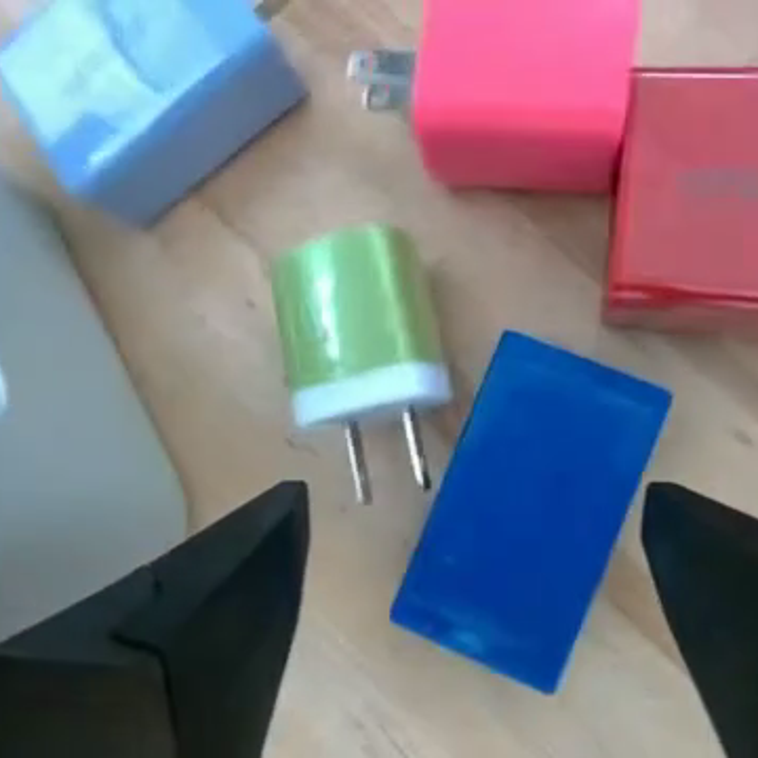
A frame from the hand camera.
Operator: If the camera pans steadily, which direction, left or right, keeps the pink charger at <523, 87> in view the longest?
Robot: right
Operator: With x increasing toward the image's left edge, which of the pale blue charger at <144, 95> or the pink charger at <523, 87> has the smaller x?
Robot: the pink charger
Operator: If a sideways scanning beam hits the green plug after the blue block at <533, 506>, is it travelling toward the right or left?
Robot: left
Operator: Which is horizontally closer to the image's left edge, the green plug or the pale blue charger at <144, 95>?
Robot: the pale blue charger
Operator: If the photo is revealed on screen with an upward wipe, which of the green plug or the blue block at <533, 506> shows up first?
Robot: the blue block
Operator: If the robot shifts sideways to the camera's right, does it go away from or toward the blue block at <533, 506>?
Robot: toward
